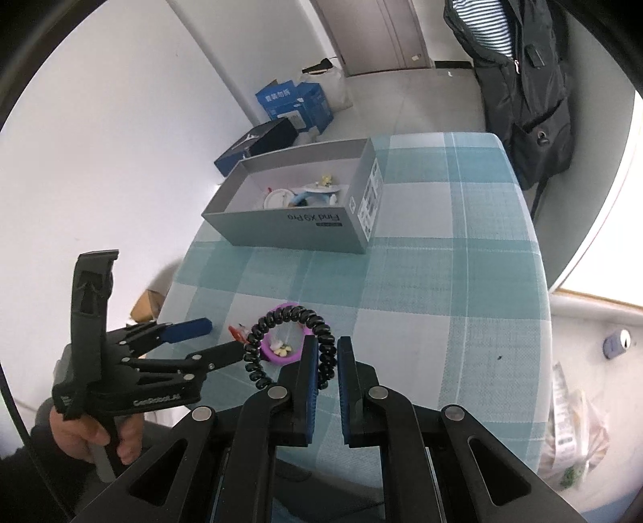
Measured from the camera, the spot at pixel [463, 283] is 17.4 cm away.
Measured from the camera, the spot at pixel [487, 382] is 13.3 cm away.
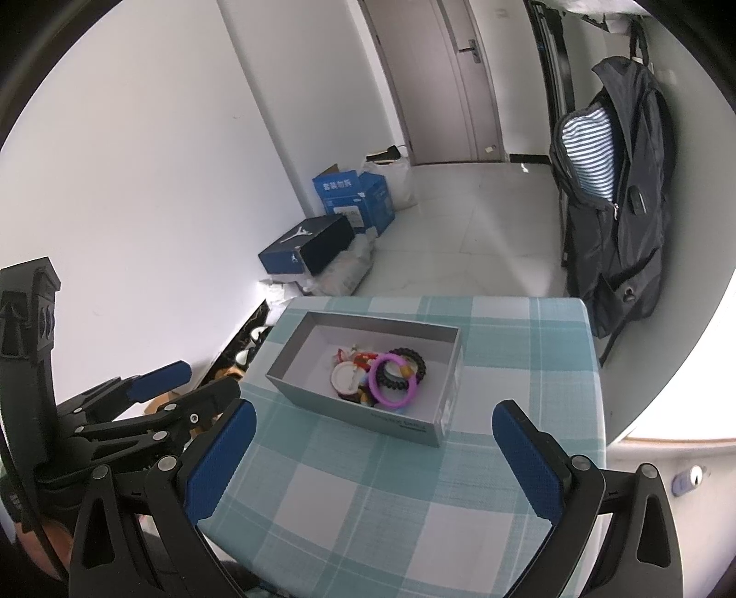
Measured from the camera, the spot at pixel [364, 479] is 23.8 cm away.
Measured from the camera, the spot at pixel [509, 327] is 30.7 cm away.
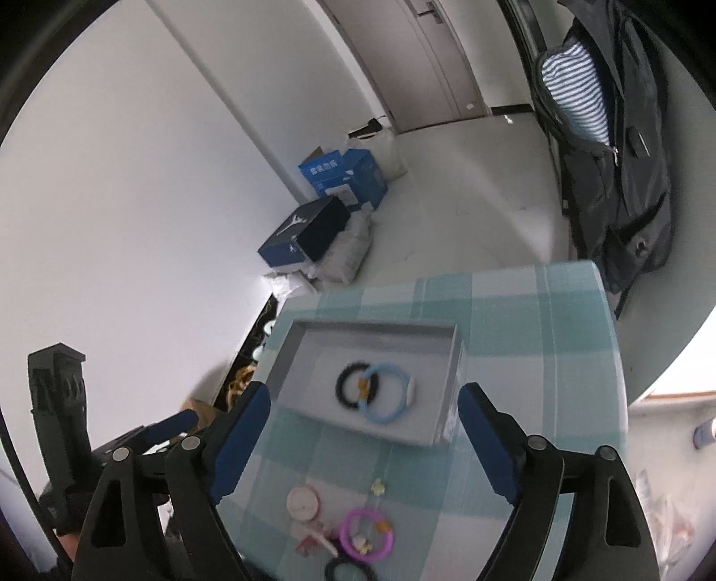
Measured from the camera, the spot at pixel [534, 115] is 136.4 cm away.
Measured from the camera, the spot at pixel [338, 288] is 109.0 cm away.
